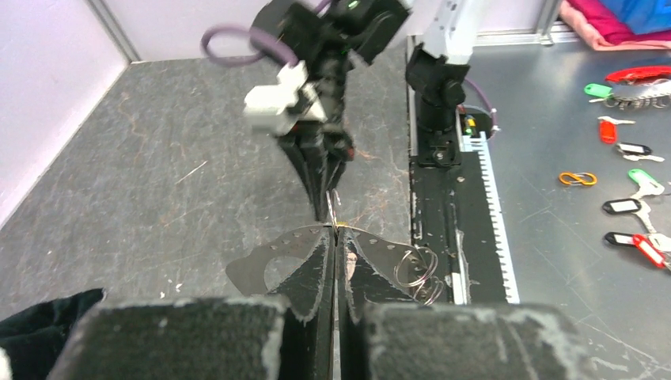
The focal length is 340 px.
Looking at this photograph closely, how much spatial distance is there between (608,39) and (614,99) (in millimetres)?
176

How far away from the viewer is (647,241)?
1.443 ft

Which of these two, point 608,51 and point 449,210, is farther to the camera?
point 608,51

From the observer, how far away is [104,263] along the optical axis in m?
0.525

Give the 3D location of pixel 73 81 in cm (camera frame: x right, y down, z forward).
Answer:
(-59.9, -24.5, 75.7)

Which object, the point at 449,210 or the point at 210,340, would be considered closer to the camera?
the point at 210,340

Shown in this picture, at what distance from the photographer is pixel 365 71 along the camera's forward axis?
74.8 centimetres

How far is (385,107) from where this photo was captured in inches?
26.41

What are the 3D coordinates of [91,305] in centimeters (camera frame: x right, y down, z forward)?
(-34.4, 15.8, 46.6)

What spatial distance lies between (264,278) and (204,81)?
533 millimetres

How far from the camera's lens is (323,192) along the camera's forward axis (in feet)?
1.325

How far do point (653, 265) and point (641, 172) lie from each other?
156 millimetres

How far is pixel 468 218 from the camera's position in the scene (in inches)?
19.74

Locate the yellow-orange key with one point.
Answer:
(334, 214)

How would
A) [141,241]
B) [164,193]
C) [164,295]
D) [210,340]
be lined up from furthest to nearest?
[164,193], [141,241], [164,295], [210,340]

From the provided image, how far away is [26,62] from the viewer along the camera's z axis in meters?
0.663

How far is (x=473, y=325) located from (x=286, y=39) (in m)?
0.345

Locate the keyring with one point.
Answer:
(422,283)

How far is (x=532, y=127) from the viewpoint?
59.6 cm
